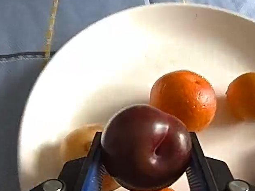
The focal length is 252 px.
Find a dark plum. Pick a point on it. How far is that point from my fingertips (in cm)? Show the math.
Where the fingertips would meet: at (144, 143), depth ≈ 13.1 cm
Dark plum: at (147, 148), depth ≈ 9.4 cm
Forward = object depth - fingertip depth = 9.4 - 13.1 = -3.7 cm
Right of the fingertips ≈ 0.1 cm
Down from the fingertips ≈ -0.8 cm
Straight-line distance = √(forward² + right² + down²) = √((-3.7)² + 0.1² + (-0.8)²) = 3.8 cm
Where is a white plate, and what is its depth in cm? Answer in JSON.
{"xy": [107, 50], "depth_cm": 20.9}
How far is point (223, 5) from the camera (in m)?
0.303
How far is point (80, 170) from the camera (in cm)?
8.9
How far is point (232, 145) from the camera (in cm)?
18.4
